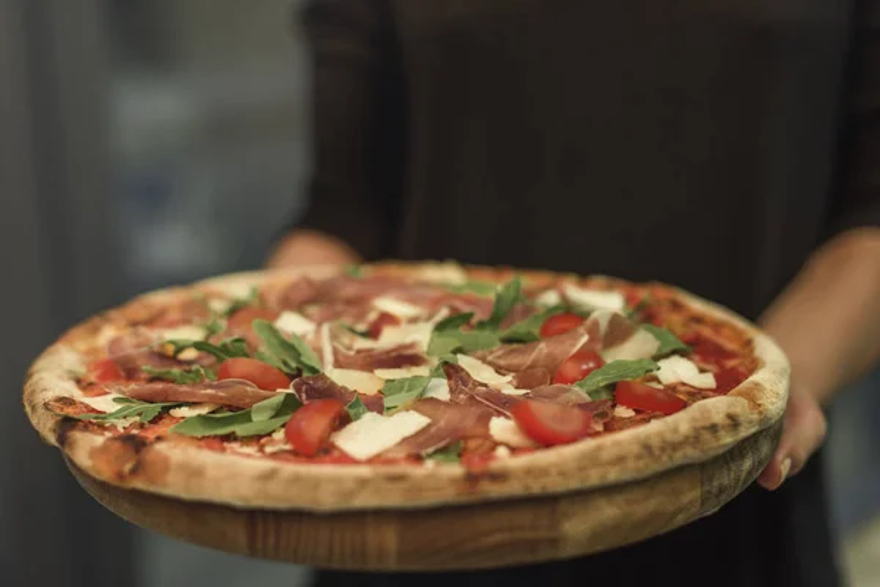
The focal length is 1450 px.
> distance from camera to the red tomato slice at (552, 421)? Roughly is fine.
Approximately 53 cm
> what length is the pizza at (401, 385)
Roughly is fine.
Approximately 31 cm
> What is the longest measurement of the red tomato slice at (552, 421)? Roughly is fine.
Approximately 3 cm
